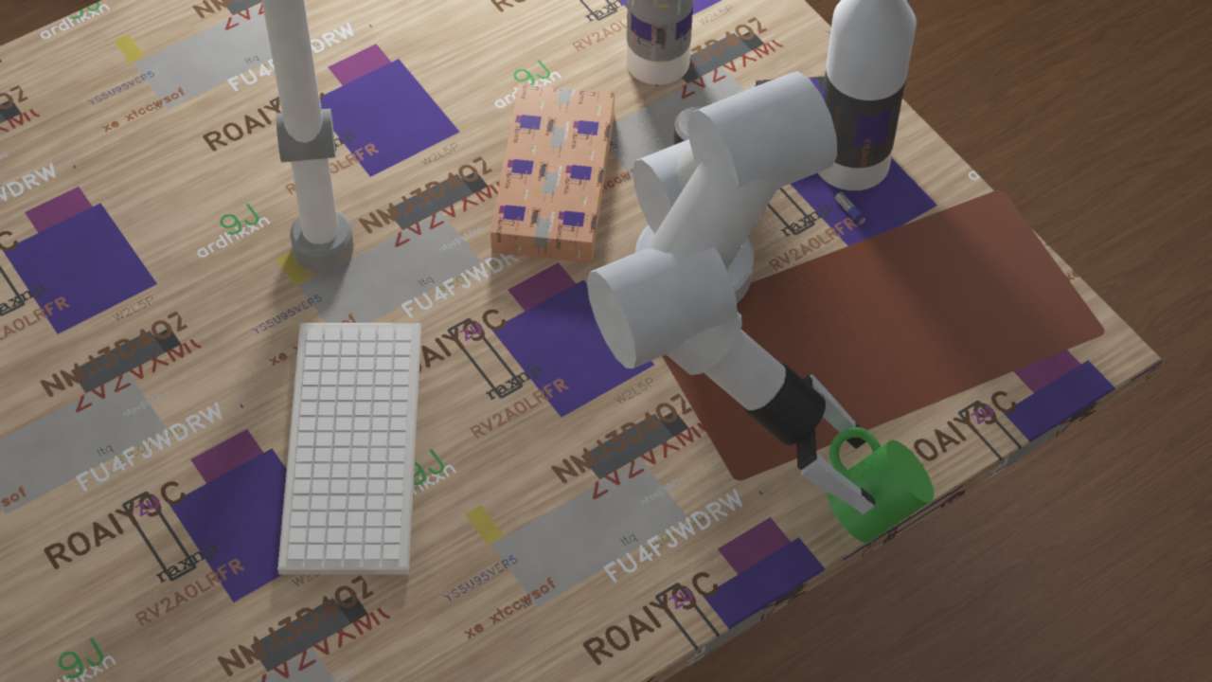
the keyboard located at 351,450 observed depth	2.2 metres
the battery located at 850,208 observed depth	2.4 metres
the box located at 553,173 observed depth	2.4 metres
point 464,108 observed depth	2.5 metres
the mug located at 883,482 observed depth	2.1 metres
